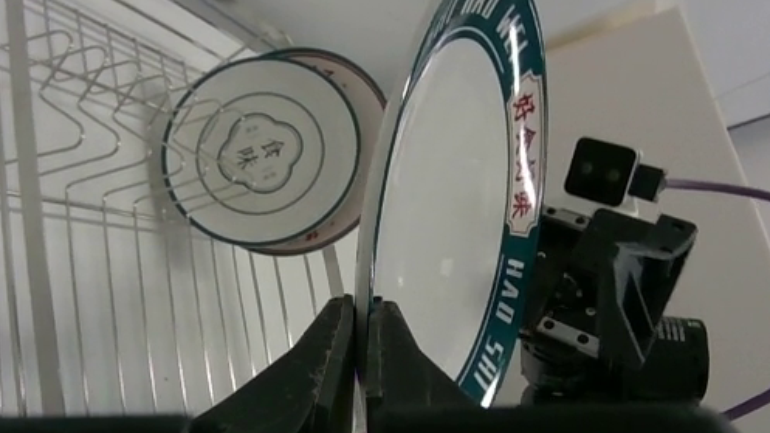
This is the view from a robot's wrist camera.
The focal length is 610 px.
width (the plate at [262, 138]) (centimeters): 17.9
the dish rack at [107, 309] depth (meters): 0.460
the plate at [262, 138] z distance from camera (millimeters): 557
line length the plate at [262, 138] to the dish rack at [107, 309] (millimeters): 200
